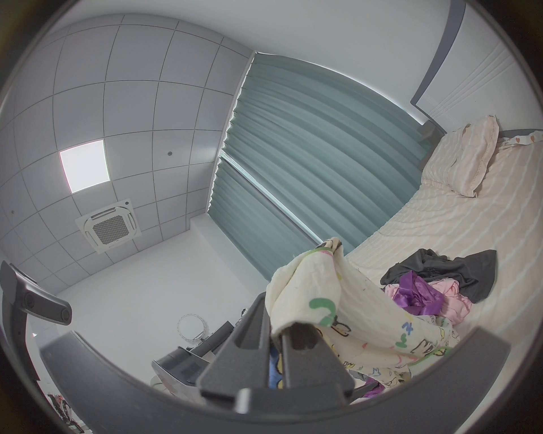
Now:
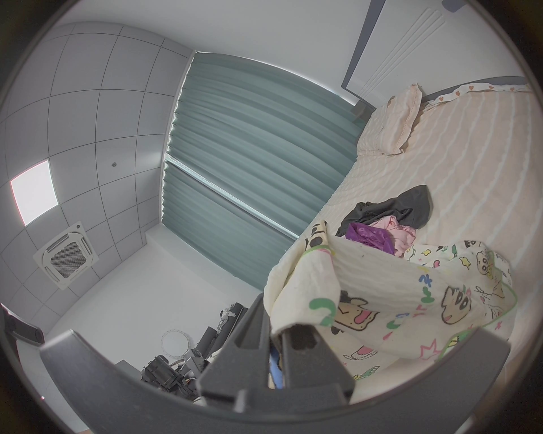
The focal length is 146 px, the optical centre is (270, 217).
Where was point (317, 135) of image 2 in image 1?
[379, 152]
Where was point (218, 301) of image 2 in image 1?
[243, 299]
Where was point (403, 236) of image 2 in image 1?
[459, 308]
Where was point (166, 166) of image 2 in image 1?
[220, 162]
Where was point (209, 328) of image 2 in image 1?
[227, 323]
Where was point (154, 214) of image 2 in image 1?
[201, 203]
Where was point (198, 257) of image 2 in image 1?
[234, 253]
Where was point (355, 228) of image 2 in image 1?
[414, 281]
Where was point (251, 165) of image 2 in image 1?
[304, 174]
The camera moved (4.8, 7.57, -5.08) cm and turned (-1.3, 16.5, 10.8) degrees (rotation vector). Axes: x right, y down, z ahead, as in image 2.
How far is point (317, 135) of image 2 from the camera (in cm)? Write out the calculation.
Same point in image 1: (379, 152)
Lens distortion: too large to triangulate
Depth: about 144.6 cm
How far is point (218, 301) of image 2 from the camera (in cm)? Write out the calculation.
Same point in image 1: (243, 299)
Lens distortion: too large to triangulate
Depth: about 257.0 cm
